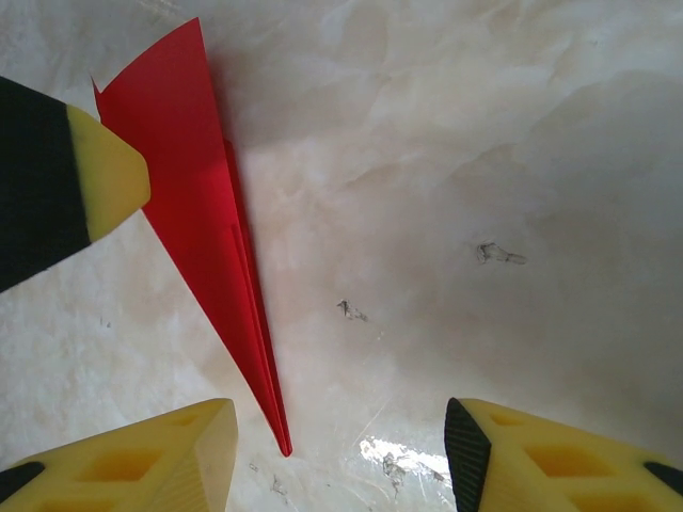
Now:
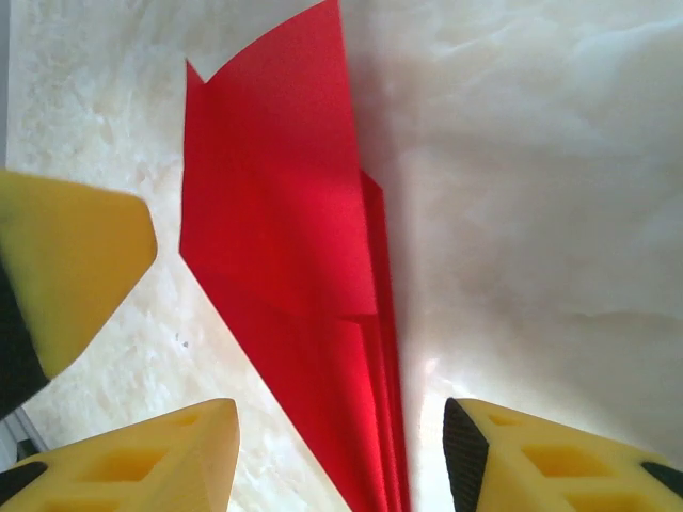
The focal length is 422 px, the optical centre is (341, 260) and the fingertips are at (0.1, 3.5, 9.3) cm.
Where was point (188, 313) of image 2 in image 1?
[108, 295]
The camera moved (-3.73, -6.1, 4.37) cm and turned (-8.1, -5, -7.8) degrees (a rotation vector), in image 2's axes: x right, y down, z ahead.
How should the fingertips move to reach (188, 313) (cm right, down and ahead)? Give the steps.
Same point in image 1: (108, 295)
Lens distortion: small
With the camera's turn undone = (108, 295) rotated by (8.1, 5, 7.8) degrees = (155, 207)
Shift in y = 207 − 313 = -106 px
Pixels from centre = 207 − 260 = -53 px
Depth = (focal length × move down − pixels from centre × move ahead) / shift = (422 × (-6.1) − (-53) × 4.37) / (-106) = (-2574.2 − (-231.61)) / (-106) = -2342.59 / (-106) = 22.1 cm
Right of the camera = (x − centre x) × depth / focal length = (188 − 341) × 22.1 / 422 = -8.0 cm
Down from the camera = (y − centre y) × depth / focal length = (313 − 260) × 22.1 / 422 = 2.8 cm
Offset = (right, down, depth) − fingertips = (-8.0, 2.8, 22.1) − (0.1, 3.5, 9.3) = (-8.1, -0.7, 12.8) cm
Between the fingers? no
